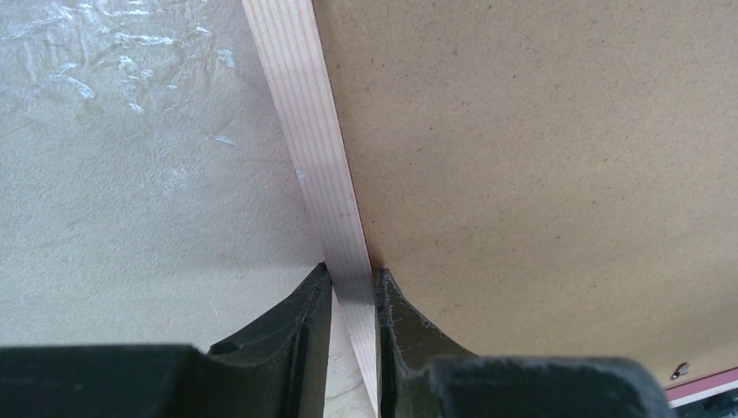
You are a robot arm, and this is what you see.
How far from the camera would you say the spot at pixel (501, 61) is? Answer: 108 millimetres.
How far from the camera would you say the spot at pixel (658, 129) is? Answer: 134 millimetres.
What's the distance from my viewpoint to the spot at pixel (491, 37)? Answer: 104 millimetres.
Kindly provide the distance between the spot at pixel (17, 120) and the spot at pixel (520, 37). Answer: 141 millimetres.
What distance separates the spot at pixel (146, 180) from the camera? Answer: 115 millimetres.
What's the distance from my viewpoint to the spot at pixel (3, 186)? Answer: 110 millimetres.
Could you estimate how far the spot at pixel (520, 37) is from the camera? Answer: 105 millimetres.
